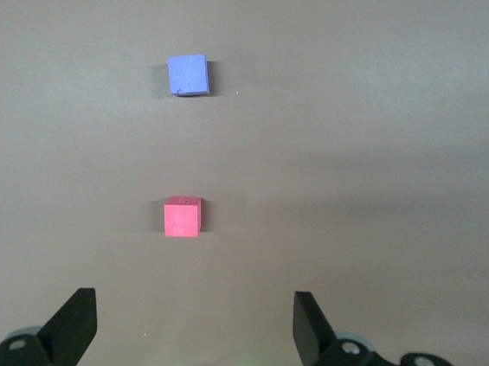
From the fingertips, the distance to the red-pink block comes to 43 centimeters.
